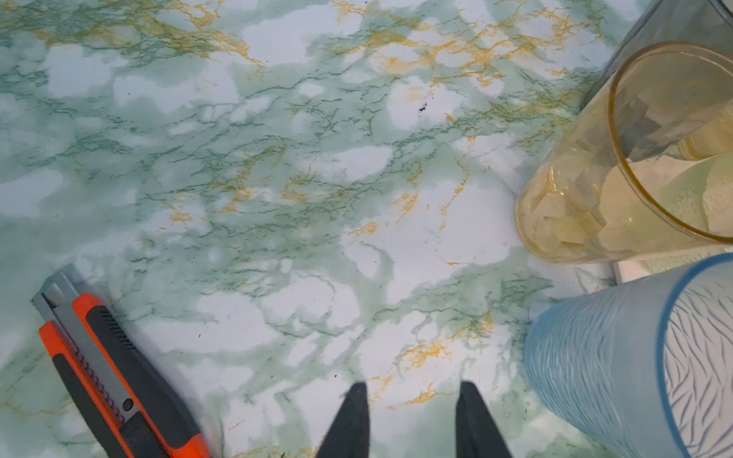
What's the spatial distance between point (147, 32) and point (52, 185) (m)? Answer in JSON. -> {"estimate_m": 0.120}
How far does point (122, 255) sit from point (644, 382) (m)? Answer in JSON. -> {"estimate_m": 0.283}
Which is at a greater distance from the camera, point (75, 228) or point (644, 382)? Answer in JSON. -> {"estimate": "point (75, 228)"}
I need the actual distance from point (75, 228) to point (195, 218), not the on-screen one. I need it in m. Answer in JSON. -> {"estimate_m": 0.071}
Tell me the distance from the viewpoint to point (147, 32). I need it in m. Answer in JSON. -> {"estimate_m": 0.306}
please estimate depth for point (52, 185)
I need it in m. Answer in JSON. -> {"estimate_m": 0.282}
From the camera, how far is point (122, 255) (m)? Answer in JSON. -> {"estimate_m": 0.273}
